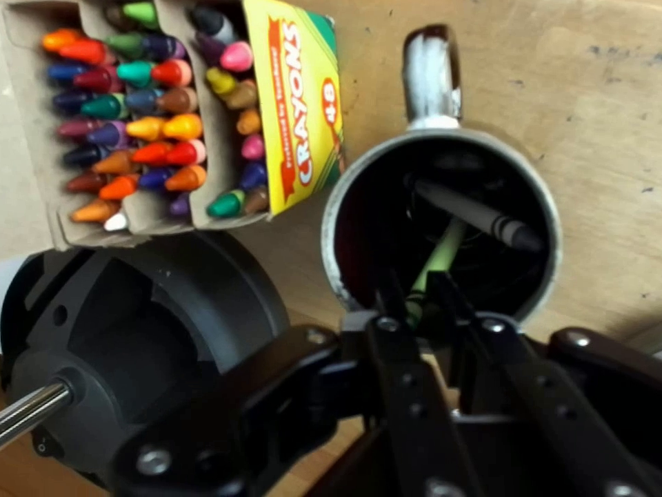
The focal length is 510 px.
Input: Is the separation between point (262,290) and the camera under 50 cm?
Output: Yes.
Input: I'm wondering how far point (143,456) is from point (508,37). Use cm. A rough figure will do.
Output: About 21 cm.
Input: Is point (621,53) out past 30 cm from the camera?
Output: No.
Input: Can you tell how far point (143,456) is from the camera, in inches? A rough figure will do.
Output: About 3 in.
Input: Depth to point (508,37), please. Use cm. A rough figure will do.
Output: About 21 cm.
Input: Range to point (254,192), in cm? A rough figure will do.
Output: About 17 cm.
